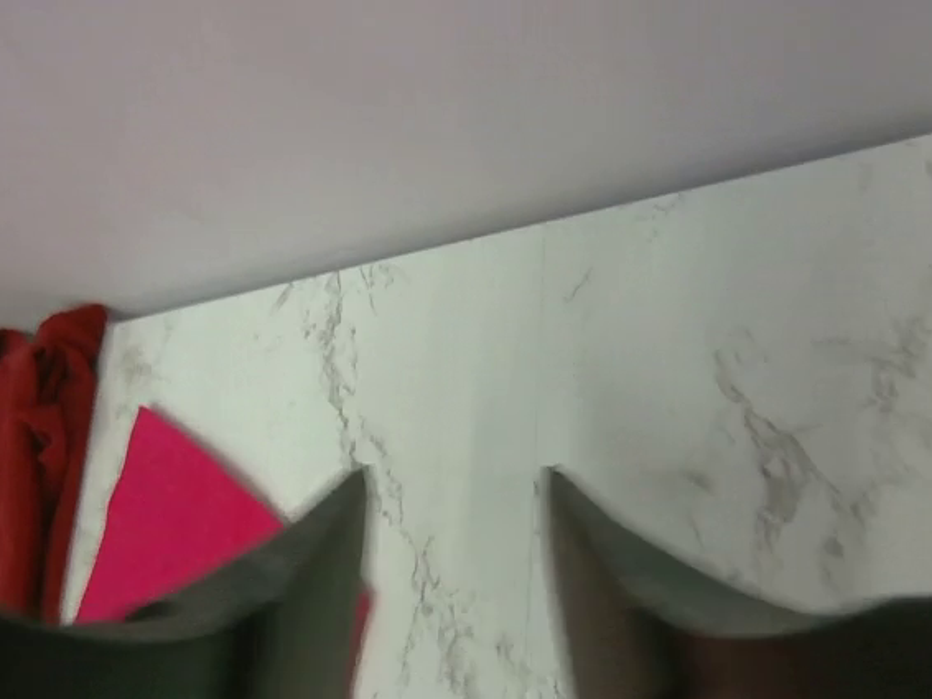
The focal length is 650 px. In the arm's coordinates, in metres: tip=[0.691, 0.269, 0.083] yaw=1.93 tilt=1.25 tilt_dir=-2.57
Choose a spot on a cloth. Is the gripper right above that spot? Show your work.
Cloth: at (15, 408)
Spot straight below the gripper: (567, 516)
Gap right in the picture ≈ -0.311 m
Gap up in the picture ≈ 0.083 m
Picture right, in the arm's axes = (cos(yaw), sin(yaw)) = (cos(1.93), sin(1.93)) = (-0.352, 0.936)
Picture up, in the arm's axes = (-sin(yaw), cos(yaw)) = (-0.936, -0.352)
Move = gap right × picture right + gap up × picture up = -0.311 × (-0.352, 0.936) + 0.083 × (-0.936, -0.352) = (0.032, -0.320) m
New position = tip + move = (0.691, 0.269) + (0.032, -0.320) = (0.723, -0.051) m
Distance to move = √(0.032² + (-0.320)²) = 0.322 m
Lined up (within 0.02 m)? 0.322 ≥ 0.02, so no
